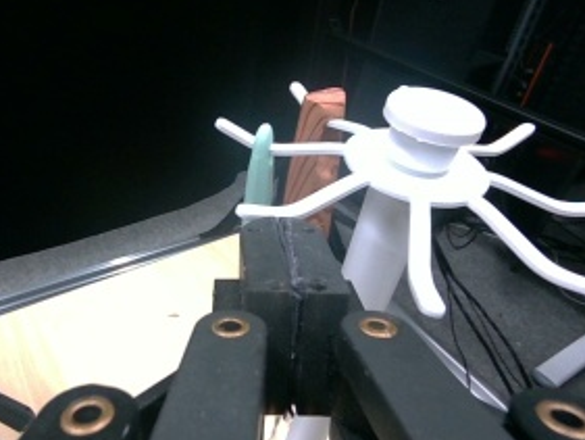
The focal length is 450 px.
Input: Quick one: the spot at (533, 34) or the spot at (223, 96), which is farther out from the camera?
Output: spot at (533, 34)
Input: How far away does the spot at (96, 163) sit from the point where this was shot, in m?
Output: 1.23
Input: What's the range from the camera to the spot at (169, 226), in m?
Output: 1.55
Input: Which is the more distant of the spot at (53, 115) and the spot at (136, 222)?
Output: spot at (136, 222)
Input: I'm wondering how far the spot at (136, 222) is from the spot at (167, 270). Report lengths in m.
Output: 0.85
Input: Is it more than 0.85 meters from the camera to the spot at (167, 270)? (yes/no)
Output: no
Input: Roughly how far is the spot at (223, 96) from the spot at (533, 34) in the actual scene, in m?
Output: 1.36
